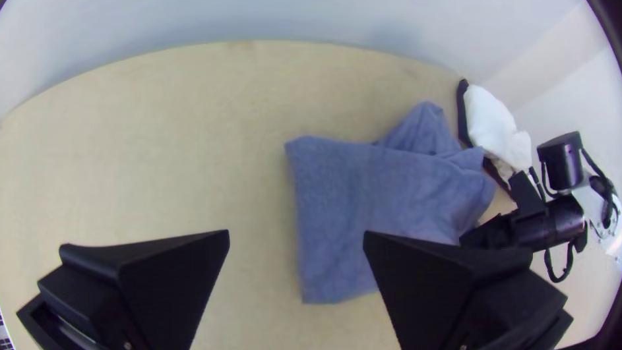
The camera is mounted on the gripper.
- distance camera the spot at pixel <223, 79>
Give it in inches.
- 10.3 inches.
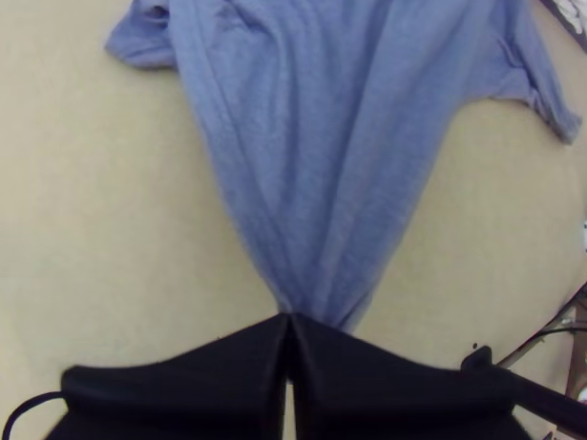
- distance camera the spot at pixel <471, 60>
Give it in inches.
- 12.1 inches.
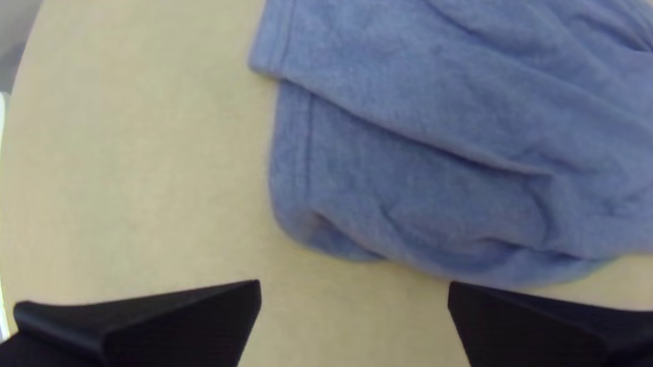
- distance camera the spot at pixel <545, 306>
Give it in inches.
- 2.3 inches.
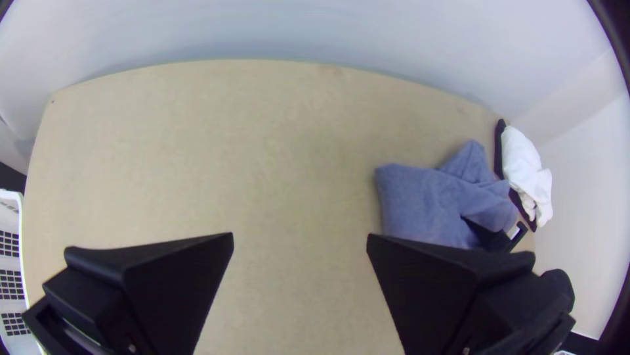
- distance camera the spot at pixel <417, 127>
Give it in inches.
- 13.4 inches.
